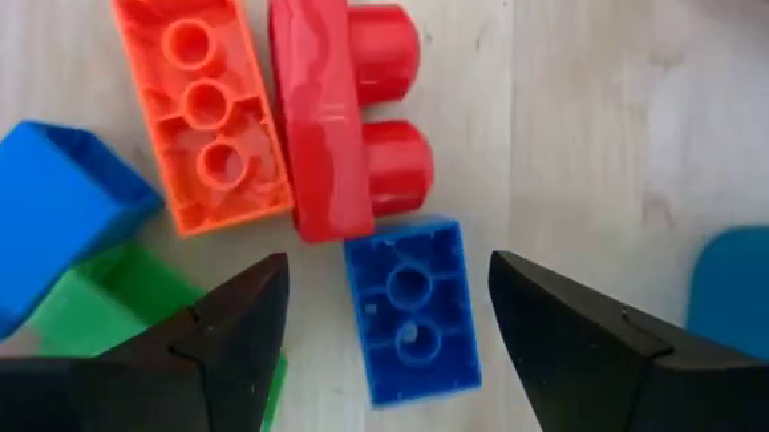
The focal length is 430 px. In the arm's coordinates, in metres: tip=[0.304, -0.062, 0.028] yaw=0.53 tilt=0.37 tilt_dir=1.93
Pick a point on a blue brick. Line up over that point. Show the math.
Blue brick: pixel (53, 200)
Where the gripper would land: (377, 260)
Offset right in the image ≈ -0.084 m
Offset up in the image ≈ 0.017 m
Image right, in the arm's axes = (cos(yaw), sin(yaw)) = (cos(0.53), sin(0.53)) = (0.863, 0.506)
Image up, in the arm's axes = (-sin(yaw), cos(yaw)) = (-0.506, 0.863)
Move = offset right * image right + offset up * image up = -0.084 * (0.863, 0.506) + 0.017 * (-0.506, 0.863) = (-0.081, -0.028) m
New position = tip + move = (0.304, -0.062) + (-0.081, -0.028) = (0.223, -0.090) m
Length of the move = sqrt((-0.081)^2 + (-0.028)^2) = 0.086 m
Already lined up (within 0.02 m)? 0.086 >= 0.02, so no
